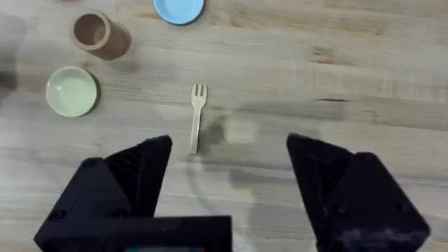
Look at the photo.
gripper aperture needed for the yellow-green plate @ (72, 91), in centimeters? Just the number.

8.2

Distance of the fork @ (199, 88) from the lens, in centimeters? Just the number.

41.1

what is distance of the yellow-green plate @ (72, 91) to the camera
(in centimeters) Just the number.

41.0

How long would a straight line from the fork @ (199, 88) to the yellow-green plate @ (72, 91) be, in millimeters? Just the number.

204

